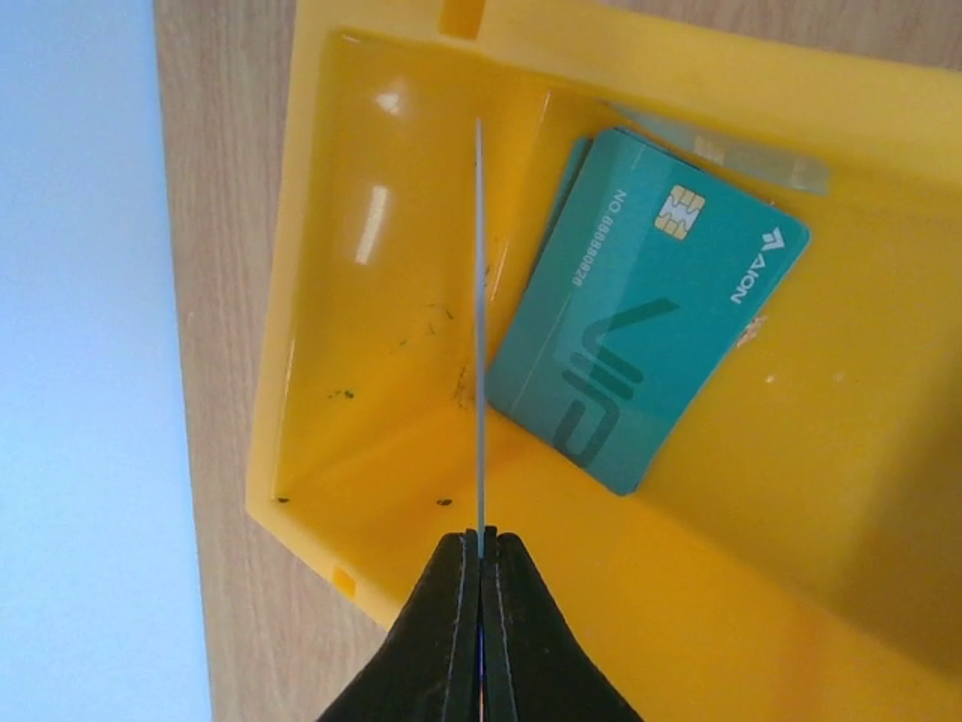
How wide is the teal credit card from the gripper's point of view?
2.2 inches

The yellow bin is how far from the camera?
5.9 inches

How long is it, the teal credit card?
3.3 inches

What distance is the teal credit card from the camera at?
5.7 inches

Can you estimate how far the teal credit card at pixel (663, 259) is from the yellow bin at pixel (776, 578)?
3.4 inches

